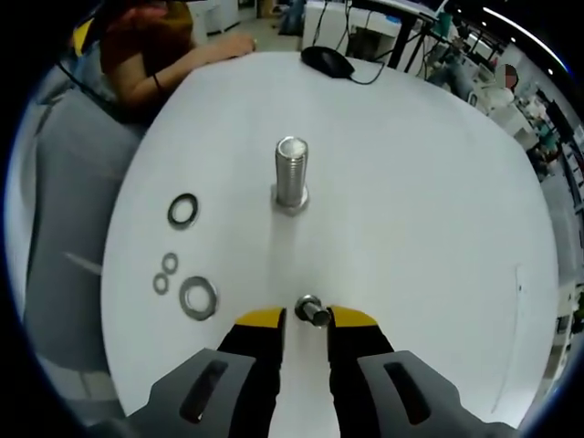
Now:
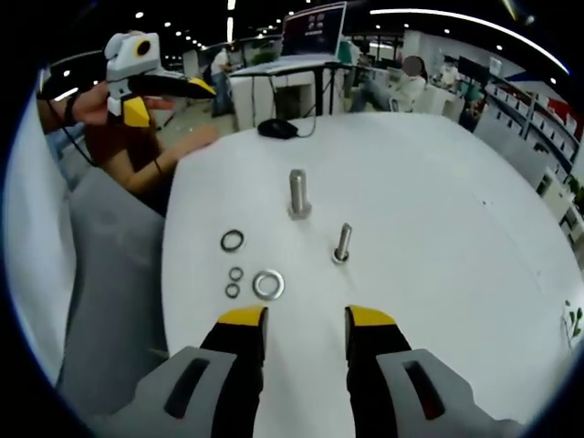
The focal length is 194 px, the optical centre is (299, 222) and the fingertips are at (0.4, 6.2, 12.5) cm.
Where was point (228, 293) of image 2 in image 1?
[157, 286]
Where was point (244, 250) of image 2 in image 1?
[191, 228]
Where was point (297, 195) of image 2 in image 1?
[287, 183]
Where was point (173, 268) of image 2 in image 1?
[121, 221]
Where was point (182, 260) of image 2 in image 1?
[131, 214]
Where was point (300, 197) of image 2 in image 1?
[291, 187]
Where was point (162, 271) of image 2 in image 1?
[112, 218]
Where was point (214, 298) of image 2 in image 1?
[141, 287]
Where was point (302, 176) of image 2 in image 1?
[300, 160]
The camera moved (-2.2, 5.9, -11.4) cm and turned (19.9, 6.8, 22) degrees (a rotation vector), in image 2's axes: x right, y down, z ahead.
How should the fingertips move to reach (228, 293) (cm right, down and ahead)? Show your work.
Same point in image 1: (157, 286)
Lens distortion: too large to triangulate
Estimated depth ≈ 19.8 cm
Right of the camera ≈ -8.0 cm
Down from the camera ≈ 8.0 cm
From the fingertips = (right, down, depth) − fingertips = (-8.0, 8.0, 19.8) − (0.4, 6.2, 12.5) = (-8.4, 1.8, 7.3) cm
Between the fingers? no
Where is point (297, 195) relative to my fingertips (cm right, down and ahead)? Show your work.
Same point in image 1: (287, 183)
Lens distortion: small
Without the rotation = (287, 183) rotated by (-19.9, -6.8, -22) degrees = (263, 261)
Parallax in y = 261 − 195 = 66 px
Pixels from centre = 261 − 222 = 39 px
Depth = (focal length × move down − pixels from centre × move ahead) ÷ parallax = (194 × 5.9 − 39 × (-11.4)) ÷ 66 = (1144.6 − (-444.6)) ÷ 66 = 1589.2 ÷ 66 = 24.1 cm
Right of the camera = (x − centre x) × depth ÷ focal length = (297 − 299) × 24.1 ÷ 194 = -0.2 cm
Down from the camera = (y − centre y) × depth ÷ focal length = (195 − 222) × 24.1 ÷ 194 = -3.4 cm
From the fingertips = (right, down, depth) − fingertips = (-0.2, -3.4, 24.1) − (0.4, 6.2, 12.5) = (-0.6, -9.6, 11.6) cm
Between the fingers? no
